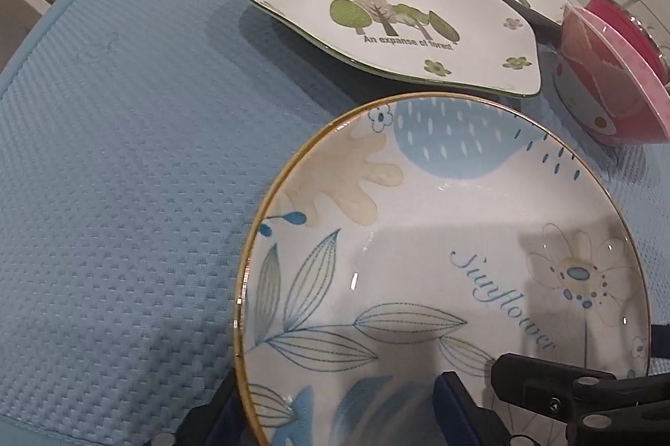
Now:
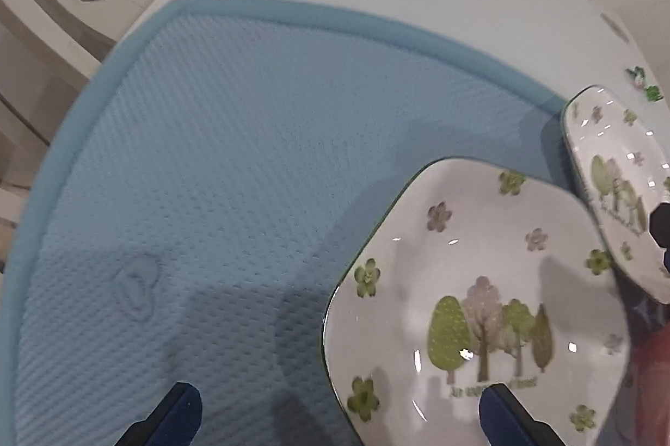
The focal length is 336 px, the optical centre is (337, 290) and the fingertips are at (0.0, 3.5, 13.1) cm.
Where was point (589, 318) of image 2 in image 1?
[478, 14]
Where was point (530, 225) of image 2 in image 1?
out of view
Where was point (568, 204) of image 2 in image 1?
out of view
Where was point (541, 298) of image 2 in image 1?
[428, 8]
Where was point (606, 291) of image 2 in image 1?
out of view
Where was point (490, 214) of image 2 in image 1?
out of view
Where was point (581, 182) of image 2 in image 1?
out of view
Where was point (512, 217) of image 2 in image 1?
out of view
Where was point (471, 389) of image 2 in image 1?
[384, 39]
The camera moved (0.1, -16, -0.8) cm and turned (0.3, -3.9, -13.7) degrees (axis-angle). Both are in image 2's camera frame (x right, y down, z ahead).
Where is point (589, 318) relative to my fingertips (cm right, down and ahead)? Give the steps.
In image 1: (478, 14)
Lens distortion: too large to triangulate
Depth ≈ 14.4 cm
Right of the camera ≈ 13.6 cm
Down from the camera ≈ 1.5 cm
From the fingertips = (right, down, depth) − fingertips = (13.6, 1.5, 14.4) − (0.0, 3.5, 13.1) = (13.6, -2.0, 1.3) cm
Between the fingers? no
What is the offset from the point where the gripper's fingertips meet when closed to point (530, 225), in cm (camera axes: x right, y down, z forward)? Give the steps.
In image 1: out of view, so can't triangulate
Depth ≈ 14.4 cm
Right of the camera ≈ 9.5 cm
Down from the camera ≈ -3.2 cm
From the fingertips = (right, down, depth) − fingertips = (9.5, -3.2, 14.4) − (0.0, 3.5, 13.1) = (9.5, -6.7, 1.3) cm
Between the fingers? no
